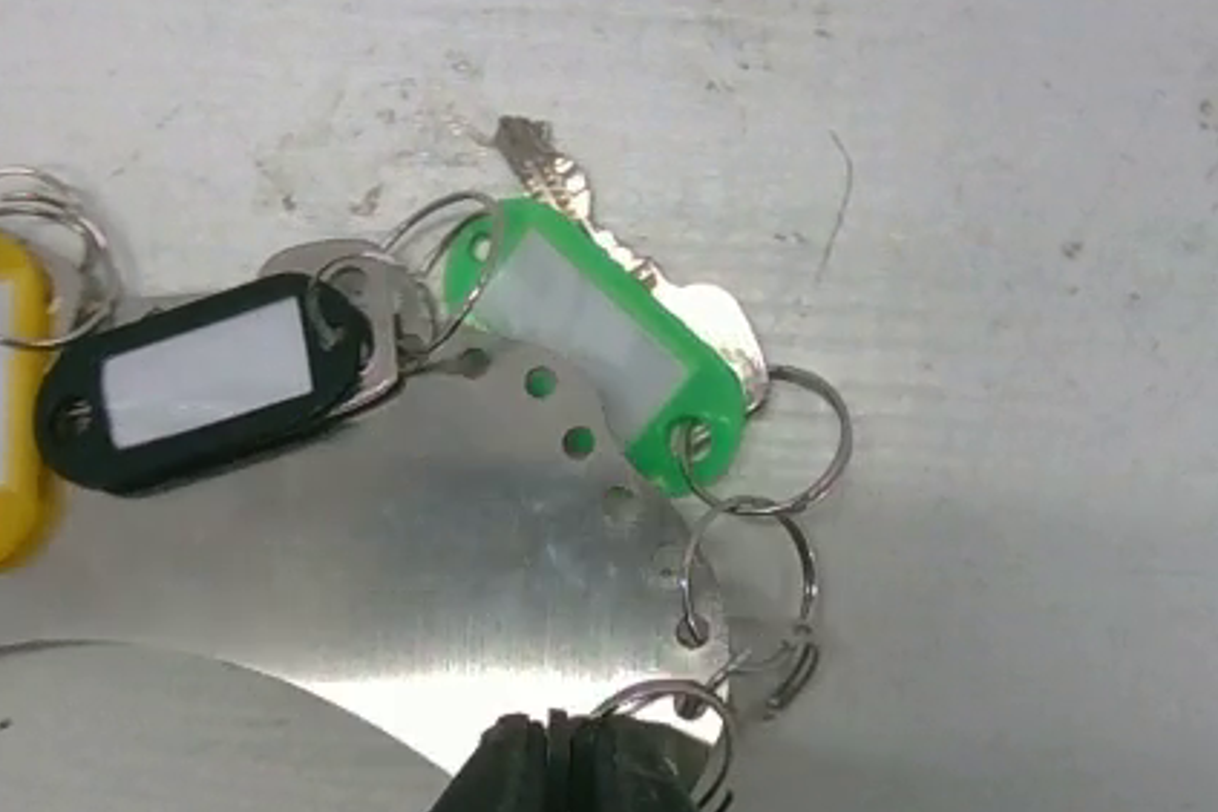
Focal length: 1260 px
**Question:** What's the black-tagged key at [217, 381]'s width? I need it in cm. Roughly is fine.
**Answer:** ~2 cm

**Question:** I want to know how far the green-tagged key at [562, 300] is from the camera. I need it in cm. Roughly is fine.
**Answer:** ~17 cm

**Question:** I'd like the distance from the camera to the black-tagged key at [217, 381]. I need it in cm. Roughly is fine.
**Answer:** ~17 cm

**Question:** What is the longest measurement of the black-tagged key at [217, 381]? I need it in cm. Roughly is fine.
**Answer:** ~5 cm

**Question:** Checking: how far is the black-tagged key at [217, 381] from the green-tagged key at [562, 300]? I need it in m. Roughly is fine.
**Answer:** ~0.05 m

